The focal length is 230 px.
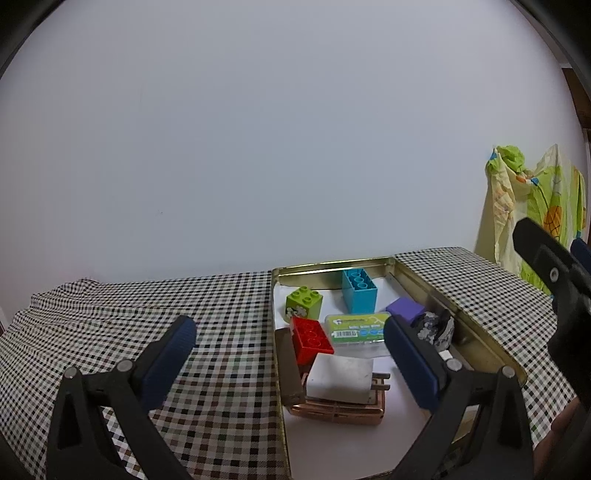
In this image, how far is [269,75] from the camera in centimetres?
29.3

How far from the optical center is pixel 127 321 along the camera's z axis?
0.880 ft

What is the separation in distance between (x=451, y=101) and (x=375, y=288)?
0.490 m

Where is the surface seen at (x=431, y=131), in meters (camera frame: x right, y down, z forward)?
(0.296, -0.262, 0.357)

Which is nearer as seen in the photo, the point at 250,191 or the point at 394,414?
the point at 394,414

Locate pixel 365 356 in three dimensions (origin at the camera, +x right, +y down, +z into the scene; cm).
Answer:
(7.7, 10.9, 21.0)

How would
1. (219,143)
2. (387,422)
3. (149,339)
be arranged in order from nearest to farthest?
1. (387,422)
2. (149,339)
3. (219,143)

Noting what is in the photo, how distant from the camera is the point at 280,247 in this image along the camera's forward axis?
41.6cm

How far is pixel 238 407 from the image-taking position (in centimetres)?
15.8

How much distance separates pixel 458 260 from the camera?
409mm

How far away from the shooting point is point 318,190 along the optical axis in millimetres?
387

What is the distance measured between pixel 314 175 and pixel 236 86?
0.711 feet

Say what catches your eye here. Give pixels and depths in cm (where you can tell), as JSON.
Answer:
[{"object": "checked tablecloth", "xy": [185, 303], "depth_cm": 32.7}, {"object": "green-labelled floss box", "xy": [357, 329], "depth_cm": 24.5}, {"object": "red brick", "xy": [310, 338]}, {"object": "open gold tin", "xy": [484, 334]}, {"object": "white block", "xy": [340, 377]}, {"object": "green brick", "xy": [303, 303], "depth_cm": 27.8}]

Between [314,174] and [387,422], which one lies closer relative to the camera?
[387,422]

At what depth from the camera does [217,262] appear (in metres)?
0.409

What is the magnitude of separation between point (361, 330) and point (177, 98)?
0.465 metres

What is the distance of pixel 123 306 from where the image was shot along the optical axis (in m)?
0.306

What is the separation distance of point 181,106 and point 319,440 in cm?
48.6
